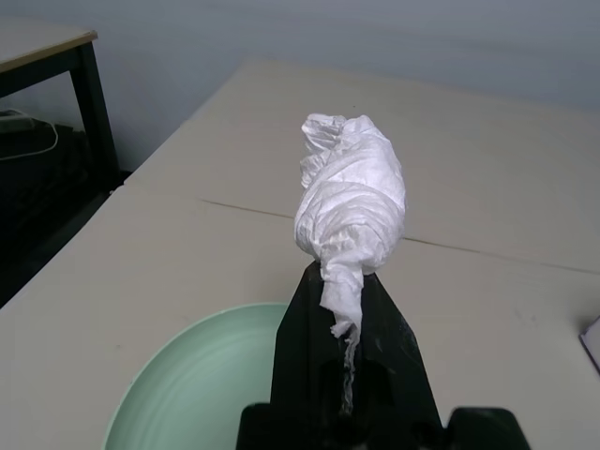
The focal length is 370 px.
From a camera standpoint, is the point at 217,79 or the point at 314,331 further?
the point at 217,79

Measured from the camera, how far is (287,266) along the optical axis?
0.35 metres

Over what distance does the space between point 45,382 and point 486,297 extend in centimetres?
36.7

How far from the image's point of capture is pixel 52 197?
1.28m

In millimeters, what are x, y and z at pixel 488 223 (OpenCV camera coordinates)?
(229, -5, 443)

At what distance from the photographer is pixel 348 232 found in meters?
0.10

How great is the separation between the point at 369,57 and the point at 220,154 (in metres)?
0.92

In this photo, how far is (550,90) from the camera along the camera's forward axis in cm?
119.6

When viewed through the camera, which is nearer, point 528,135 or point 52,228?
point 528,135

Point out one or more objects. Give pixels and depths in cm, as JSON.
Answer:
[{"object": "crumpled white tissue", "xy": [351, 197], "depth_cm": 11.1}]

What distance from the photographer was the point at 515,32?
110.2cm

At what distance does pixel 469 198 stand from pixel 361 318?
0.45m

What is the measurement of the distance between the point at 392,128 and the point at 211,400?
533 millimetres

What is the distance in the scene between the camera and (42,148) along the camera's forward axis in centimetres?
147.0

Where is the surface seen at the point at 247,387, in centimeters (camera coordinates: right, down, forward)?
(-3.6, 10.9, 24.8)

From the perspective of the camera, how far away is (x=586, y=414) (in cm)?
26.8

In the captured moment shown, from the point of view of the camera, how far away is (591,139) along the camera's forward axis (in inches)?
27.39

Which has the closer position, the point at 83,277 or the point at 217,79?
the point at 83,277
